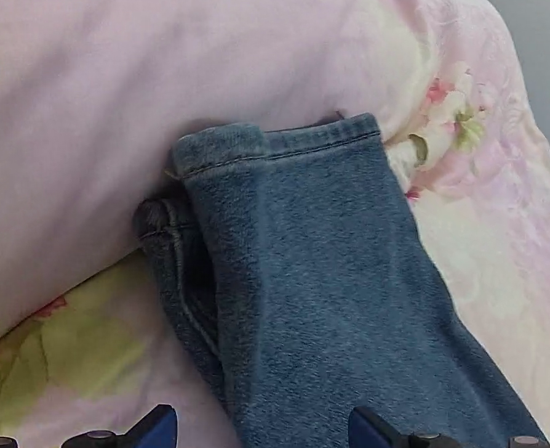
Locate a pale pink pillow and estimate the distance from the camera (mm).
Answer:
(14,109), 111 mm

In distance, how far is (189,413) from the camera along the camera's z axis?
0.172m

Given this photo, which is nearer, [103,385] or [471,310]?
[103,385]

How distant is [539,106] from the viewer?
3.800ft

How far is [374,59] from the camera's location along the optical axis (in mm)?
313

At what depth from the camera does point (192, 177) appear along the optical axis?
0.167 metres

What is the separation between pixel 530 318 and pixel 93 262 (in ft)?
1.244

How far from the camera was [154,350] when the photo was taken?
18.1 centimetres

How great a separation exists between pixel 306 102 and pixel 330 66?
0.033 meters

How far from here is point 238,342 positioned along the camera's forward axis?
169 millimetres

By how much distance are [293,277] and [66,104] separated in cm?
12.2

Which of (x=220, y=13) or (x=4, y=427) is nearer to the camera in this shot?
(x=4, y=427)

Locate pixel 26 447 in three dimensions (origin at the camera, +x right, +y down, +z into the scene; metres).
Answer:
(-0.089, 0.075, 0.130)

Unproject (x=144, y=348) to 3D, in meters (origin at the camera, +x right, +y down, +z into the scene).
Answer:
(-0.055, 0.051, 0.179)

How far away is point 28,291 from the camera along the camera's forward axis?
5.35 inches

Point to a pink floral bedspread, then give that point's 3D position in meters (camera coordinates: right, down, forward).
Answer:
[506, 239], at (0.240, 0.008, 0.433)

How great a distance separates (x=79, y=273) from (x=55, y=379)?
0.137 feet

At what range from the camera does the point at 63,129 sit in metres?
0.125

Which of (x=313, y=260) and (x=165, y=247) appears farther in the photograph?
(x=313, y=260)
